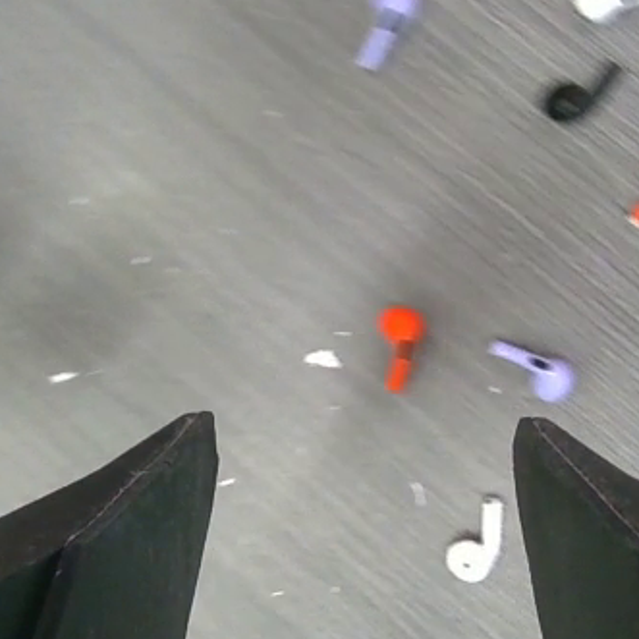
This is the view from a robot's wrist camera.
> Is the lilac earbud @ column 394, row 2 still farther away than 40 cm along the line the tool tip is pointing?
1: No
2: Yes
1
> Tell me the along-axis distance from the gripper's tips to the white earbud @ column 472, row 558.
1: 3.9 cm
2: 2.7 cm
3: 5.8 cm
1
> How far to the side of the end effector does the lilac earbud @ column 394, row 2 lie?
1.0 cm right
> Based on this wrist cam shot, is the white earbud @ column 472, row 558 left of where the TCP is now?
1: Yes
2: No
2
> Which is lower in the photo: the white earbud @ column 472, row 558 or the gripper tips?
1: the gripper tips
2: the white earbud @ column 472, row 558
2
